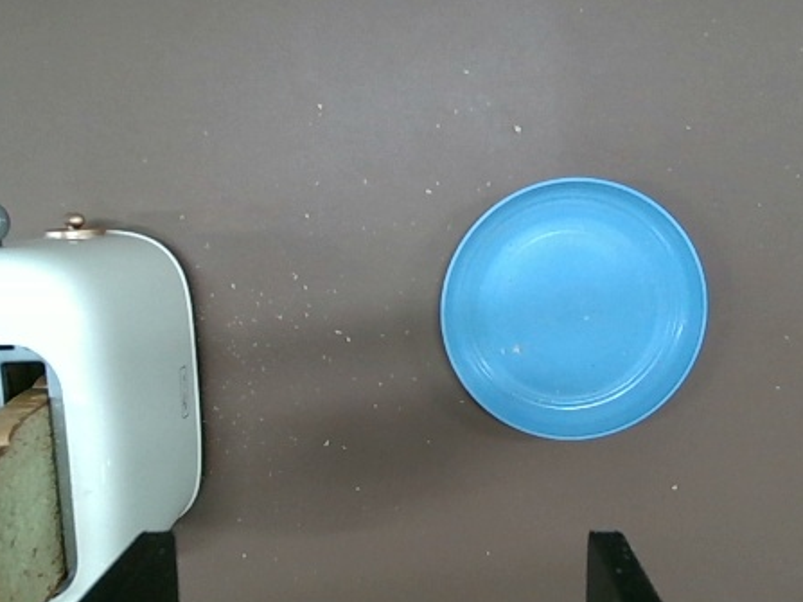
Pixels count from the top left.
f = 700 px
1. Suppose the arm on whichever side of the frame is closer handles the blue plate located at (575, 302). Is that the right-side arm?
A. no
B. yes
B
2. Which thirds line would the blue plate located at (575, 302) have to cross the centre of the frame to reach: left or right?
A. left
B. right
A
